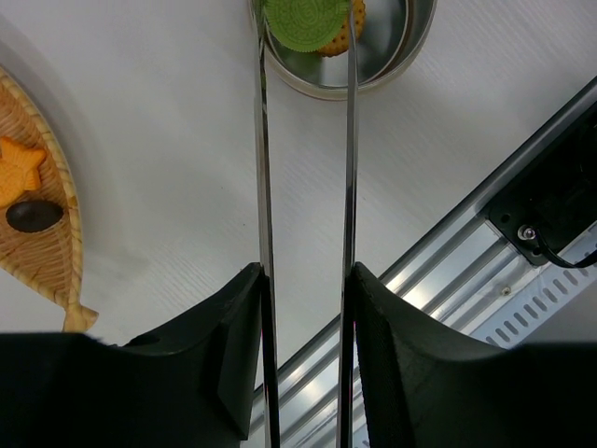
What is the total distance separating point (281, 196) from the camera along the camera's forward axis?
0.291m

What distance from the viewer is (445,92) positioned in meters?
0.273

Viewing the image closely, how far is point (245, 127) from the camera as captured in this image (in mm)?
278

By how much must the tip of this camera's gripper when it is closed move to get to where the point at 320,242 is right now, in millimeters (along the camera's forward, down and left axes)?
(151, -5, -13)

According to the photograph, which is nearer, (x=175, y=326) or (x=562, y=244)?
(x=175, y=326)

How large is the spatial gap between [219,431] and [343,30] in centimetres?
24.5

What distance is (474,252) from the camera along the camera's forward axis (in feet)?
0.996

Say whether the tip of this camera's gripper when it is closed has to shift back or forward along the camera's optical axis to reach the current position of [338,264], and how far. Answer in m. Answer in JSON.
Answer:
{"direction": "forward", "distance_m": 0.156}

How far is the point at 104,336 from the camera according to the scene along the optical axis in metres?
0.321

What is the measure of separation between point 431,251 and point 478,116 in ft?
0.368

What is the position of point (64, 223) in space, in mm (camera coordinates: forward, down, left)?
(283, -1, 187)

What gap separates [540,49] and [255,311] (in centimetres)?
28.7

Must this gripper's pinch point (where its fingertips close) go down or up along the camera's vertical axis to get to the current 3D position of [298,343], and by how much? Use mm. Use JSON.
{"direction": "down", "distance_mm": 86}

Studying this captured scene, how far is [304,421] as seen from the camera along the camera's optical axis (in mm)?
343

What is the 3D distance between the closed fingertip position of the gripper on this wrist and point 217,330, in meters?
0.072

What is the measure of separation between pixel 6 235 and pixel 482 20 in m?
0.389

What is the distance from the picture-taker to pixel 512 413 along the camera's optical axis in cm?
3.8

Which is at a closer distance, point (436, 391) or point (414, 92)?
point (436, 391)

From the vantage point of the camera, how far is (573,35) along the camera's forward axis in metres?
0.264

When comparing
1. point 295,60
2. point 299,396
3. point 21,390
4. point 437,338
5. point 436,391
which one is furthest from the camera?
point 299,396

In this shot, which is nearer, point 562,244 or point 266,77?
point 266,77

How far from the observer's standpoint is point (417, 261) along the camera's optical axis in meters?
0.305

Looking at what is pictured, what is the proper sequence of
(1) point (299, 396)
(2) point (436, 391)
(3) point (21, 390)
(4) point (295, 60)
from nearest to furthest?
1. (3) point (21, 390)
2. (2) point (436, 391)
3. (4) point (295, 60)
4. (1) point (299, 396)

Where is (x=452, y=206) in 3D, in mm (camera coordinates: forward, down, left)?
(295, -14, -121)

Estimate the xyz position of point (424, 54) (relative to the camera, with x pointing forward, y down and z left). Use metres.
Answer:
(0.266, -0.125, -0.090)

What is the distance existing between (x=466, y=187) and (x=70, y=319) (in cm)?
31.5

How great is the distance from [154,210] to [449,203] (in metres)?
0.238
